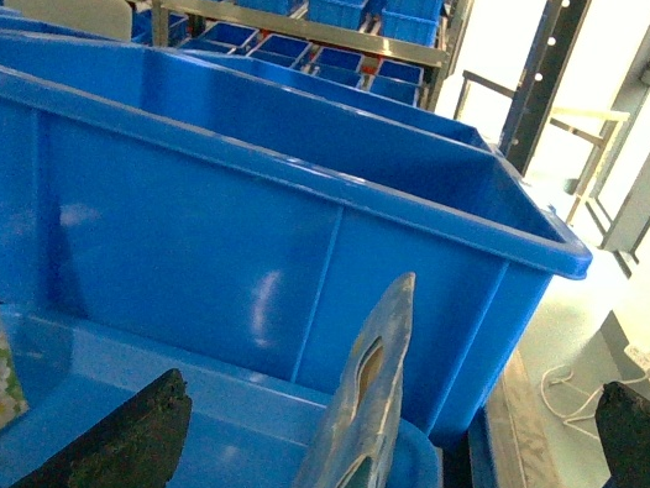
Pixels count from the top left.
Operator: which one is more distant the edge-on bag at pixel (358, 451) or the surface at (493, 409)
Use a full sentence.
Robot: In this photo, of the edge-on bag at pixel (358, 451) and the surface at (493, 409), the more distant one is the surface at (493, 409).
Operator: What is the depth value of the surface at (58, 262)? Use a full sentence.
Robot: Seen from the camera, the surface at (58, 262) lies at a depth of 14 in.
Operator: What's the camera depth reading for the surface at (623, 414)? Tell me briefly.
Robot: The surface at (623, 414) sits 3 in from the camera.
